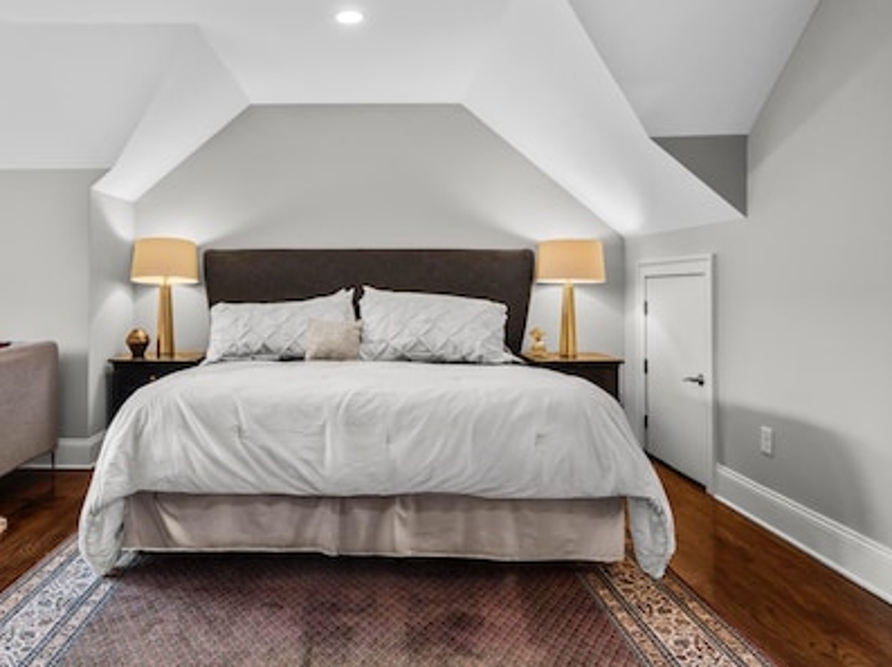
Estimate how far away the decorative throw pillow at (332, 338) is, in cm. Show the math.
Endpoints: (306, 340), (361, 340)
Real size ≈ 28.6 cm
Size in pixels = 361 − 306 = 55 px
Focal length ≈ 640 px
Distance = focal length × real size / size in pixels = 640 × 28.6 / 55 = 332.8 cm
